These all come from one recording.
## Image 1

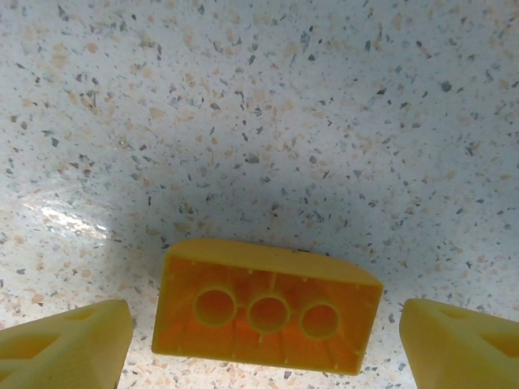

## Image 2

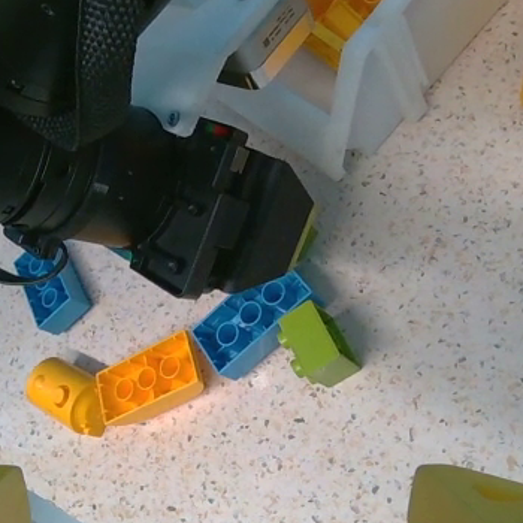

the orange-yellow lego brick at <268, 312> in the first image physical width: 36 millimetres.
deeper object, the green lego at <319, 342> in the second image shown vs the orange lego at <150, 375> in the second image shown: The orange lego.
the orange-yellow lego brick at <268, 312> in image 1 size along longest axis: 63 millimetres.
